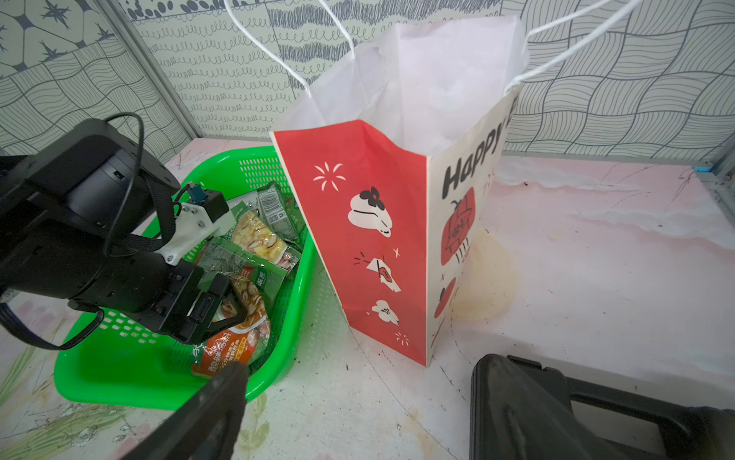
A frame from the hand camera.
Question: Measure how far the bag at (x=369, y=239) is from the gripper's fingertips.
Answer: 12.0 cm

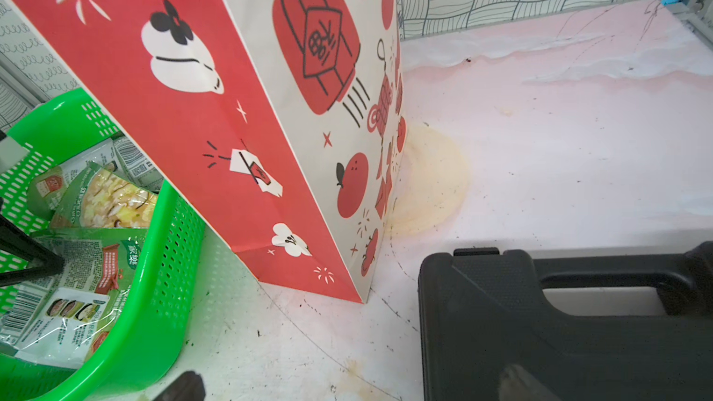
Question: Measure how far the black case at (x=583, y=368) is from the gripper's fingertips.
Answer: 13.5 cm

